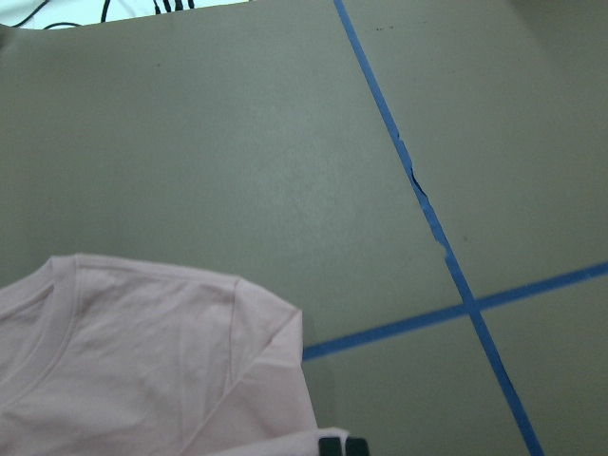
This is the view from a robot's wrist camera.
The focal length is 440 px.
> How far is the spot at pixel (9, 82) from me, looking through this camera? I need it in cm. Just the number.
44.0
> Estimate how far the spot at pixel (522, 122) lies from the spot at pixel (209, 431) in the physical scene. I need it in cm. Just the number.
40.6
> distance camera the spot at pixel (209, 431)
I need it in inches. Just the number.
11.9
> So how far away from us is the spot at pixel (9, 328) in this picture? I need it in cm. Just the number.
33.1
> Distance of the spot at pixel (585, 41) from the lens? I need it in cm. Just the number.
50.7
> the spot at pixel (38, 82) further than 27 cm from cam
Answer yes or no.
yes
